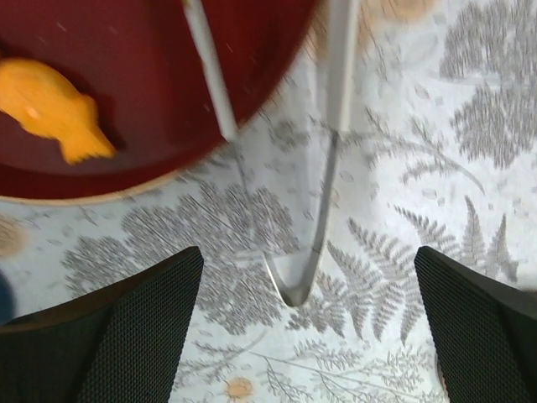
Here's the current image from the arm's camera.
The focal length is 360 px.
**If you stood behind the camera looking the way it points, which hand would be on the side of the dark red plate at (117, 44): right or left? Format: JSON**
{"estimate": "left"}

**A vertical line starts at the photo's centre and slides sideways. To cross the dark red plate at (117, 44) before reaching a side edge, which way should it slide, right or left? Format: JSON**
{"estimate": "left"}

